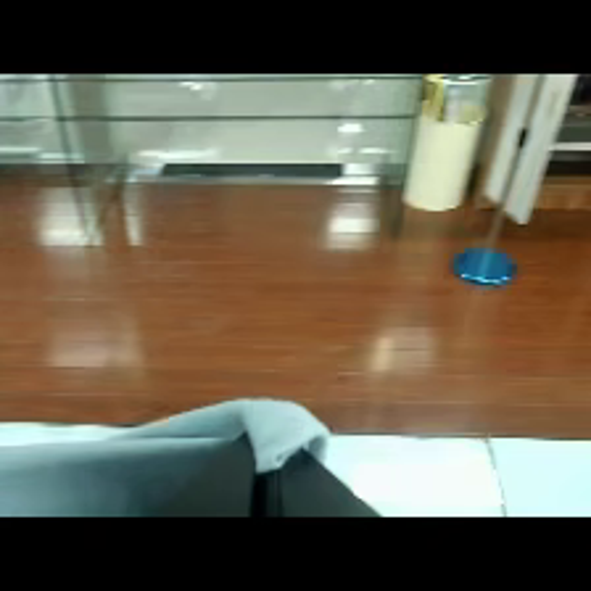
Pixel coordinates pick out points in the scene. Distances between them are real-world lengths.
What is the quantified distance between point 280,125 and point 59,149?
0.412 meters

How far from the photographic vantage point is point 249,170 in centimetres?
114.6

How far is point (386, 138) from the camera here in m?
1.092

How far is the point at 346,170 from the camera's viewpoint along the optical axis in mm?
1137

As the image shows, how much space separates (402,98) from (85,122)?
1.848 ft

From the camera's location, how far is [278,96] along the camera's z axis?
1065 mm

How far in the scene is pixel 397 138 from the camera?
1090mm

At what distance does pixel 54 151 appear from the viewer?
112.4 cm

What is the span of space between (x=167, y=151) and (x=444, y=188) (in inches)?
20.16

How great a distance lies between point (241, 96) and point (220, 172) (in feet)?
0.481

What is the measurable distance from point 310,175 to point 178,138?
25.5cm

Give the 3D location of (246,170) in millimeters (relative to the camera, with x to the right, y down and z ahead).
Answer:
(-19, -300, 1146)

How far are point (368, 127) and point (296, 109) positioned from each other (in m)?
0.132

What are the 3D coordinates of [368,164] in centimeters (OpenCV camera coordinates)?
(20.9, -30.6, 113.2)

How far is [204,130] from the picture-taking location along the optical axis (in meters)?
1.114

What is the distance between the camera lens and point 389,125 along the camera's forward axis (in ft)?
3.528

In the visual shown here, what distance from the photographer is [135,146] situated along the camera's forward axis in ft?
3.745

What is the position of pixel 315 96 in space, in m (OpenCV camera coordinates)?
(0.103, -0.406, 1.059)
